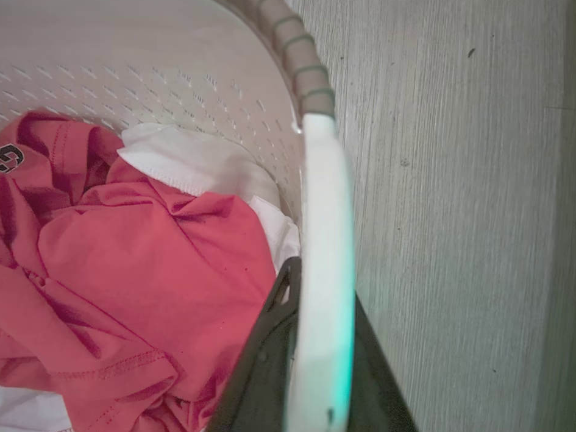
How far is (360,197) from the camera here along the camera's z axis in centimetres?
20.7

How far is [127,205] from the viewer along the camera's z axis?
0.580 ft

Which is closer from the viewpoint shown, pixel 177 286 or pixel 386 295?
pixel 177 286

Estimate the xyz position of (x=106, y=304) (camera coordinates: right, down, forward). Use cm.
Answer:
(-9.9, 4.9, 16.9)

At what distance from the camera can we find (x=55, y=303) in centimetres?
16.8

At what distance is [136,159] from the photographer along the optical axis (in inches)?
6.77

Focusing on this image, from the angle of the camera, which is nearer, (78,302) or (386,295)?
(78,302)

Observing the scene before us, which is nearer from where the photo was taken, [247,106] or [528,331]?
[247,106]

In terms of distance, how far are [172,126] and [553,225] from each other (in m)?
0.252

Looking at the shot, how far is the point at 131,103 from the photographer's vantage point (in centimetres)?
17.0

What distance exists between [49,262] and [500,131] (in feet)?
0.930

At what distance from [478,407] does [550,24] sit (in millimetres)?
259

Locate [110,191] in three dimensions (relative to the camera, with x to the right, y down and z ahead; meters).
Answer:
(-0.103, -0.014, 0.180)

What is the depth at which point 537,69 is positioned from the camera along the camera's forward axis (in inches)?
7.22

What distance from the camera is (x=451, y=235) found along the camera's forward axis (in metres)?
0.191

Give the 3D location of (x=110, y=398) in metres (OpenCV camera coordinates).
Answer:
(-0.092, 0.095, 0.159)

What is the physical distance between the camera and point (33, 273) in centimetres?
17.1

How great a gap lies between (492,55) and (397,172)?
0.102 metres

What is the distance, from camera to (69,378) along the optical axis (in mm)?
156

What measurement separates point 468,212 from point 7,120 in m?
0.293

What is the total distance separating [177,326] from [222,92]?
12.4 cm
